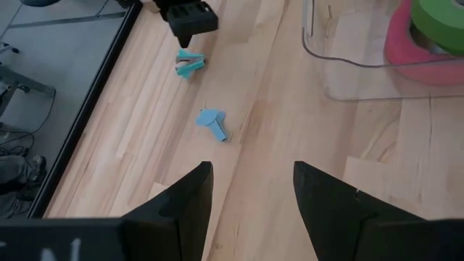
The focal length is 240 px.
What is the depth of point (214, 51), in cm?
43.3
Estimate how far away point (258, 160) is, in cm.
32.6
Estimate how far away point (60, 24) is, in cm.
311.6
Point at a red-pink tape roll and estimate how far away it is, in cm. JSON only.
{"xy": [444, 73], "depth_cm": 24.5}
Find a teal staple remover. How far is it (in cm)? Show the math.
Pixel: (189, 61)
Edges: (185, 77), (192, 53)
Span in pixels = sqrt((192 - 185)^2 + (77 - 53)^2) = 25 px
True span: about 4.8 cm
Distance from the camera = focal length * true span / span in pixels = 240 * 4.8 / 25 = 46.1 cm
